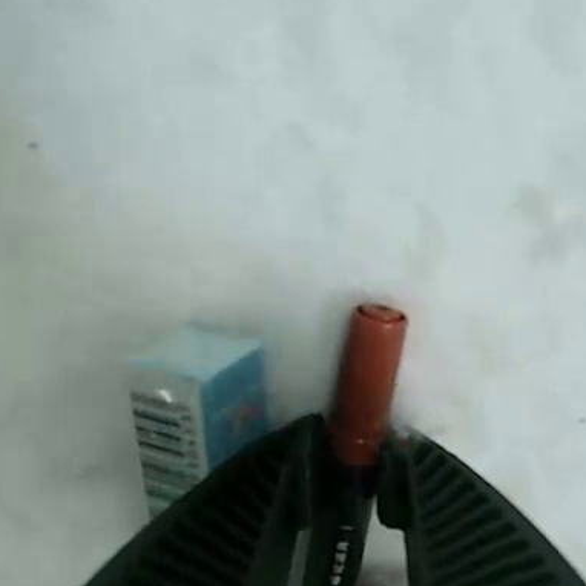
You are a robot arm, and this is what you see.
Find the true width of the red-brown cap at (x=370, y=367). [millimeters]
11 millimeters
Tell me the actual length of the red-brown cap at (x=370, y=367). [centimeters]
3.2 centimeters
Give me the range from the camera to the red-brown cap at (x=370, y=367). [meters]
0.134 meters
